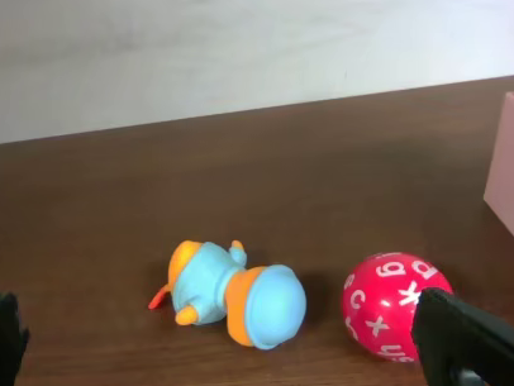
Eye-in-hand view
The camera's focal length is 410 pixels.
1. Reading the picture like a line of English text, which of the blue-and-orange duck toy or the red ball would you reach last?
Options: the blue-and-orange duck toy | the red ball
the red ball
2. If the red ball rolls and bumps the blue-and-orange duck toy, does the blue-and-orange duck toy get pushed left or right as the camera sees it?
Options: left | right
left
